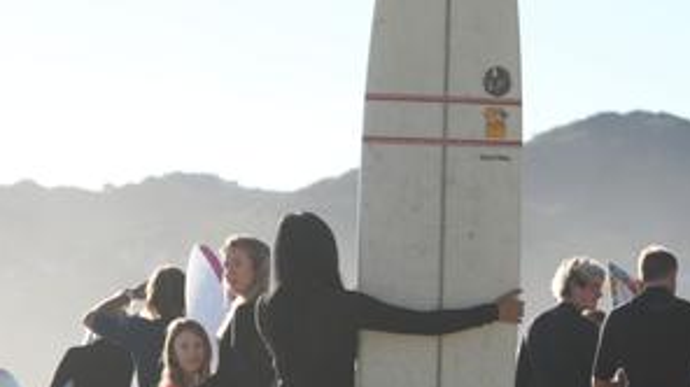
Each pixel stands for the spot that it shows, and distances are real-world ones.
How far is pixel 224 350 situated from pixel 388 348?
50.7 inches

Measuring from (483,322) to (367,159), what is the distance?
85 centimetres

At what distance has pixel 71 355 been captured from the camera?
18.7m

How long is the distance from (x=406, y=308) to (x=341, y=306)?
615mm

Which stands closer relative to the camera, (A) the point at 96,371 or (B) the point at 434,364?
(B) the point at 434,364

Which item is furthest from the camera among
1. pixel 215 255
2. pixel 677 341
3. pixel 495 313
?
pixel 215 255

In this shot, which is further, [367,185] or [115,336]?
[115,336]

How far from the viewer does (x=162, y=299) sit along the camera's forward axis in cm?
1836

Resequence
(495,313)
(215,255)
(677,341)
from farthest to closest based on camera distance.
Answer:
1. (215,255)
2. (677,341)
3. (495,313)

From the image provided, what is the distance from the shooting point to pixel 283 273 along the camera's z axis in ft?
42.8

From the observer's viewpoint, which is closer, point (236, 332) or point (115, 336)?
point (236, 332)

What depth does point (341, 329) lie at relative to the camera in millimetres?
13018

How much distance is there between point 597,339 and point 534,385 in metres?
0.34

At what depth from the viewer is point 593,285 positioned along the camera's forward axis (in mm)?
17509

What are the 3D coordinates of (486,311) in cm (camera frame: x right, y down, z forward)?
(44, 37, 1367)

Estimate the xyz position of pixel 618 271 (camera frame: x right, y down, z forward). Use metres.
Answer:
(1.70, 0.48, 26.93)

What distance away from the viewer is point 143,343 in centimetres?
1881

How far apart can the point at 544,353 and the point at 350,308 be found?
15.5 ft

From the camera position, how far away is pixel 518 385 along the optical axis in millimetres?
18258

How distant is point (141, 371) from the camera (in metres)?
18.6

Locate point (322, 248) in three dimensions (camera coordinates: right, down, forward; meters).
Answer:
(-0.07, 0.16, 13.06)

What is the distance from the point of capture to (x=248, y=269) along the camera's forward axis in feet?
49.5

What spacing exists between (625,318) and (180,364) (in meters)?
1.68
